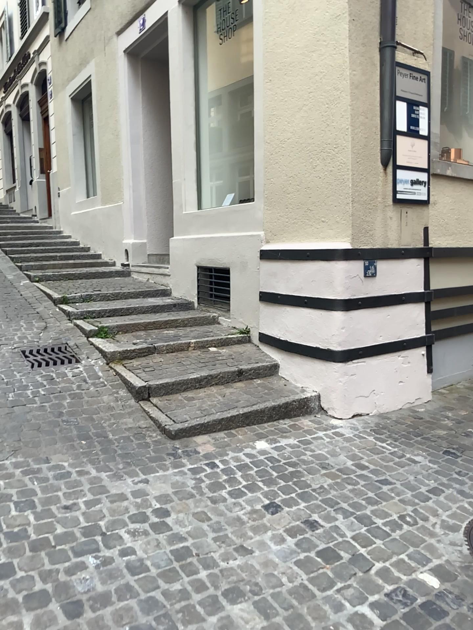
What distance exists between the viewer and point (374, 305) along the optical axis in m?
3.82

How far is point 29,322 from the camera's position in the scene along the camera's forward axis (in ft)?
15.8

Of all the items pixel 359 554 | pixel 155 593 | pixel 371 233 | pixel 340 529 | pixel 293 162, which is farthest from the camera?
pixel 293 162

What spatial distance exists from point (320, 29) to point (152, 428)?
2.97m

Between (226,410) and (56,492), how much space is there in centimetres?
132

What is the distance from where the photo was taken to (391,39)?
3.82 metres

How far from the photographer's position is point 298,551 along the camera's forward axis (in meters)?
2.21

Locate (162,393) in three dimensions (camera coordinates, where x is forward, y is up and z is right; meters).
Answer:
(3.66, -0.60, -0.51)

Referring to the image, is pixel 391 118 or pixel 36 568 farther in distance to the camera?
pixel 391 118

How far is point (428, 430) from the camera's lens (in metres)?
3.53

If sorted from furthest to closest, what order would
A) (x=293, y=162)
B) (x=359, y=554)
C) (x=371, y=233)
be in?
1. (x=293, y=162)
2. (x=371, y=233)
3. (x=359, y=554)

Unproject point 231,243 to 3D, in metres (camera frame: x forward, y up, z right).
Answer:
(4.88, 0.60, -0.04)

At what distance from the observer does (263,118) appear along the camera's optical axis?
4.39 meters

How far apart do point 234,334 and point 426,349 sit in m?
1.64

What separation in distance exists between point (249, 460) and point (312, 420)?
29.9 inches

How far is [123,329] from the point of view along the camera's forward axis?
4676mm

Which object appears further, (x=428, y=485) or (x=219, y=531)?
(x=428, y=485)

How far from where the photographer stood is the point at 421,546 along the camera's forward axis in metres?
2.29

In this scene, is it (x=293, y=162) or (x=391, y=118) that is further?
(x=293, y=162)

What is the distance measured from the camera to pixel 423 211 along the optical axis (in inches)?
163

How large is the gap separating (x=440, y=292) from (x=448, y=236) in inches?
19.6

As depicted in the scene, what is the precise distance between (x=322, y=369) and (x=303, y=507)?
4.44 feet

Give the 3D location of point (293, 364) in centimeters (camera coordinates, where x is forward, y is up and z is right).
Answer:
(397, -43, 44)
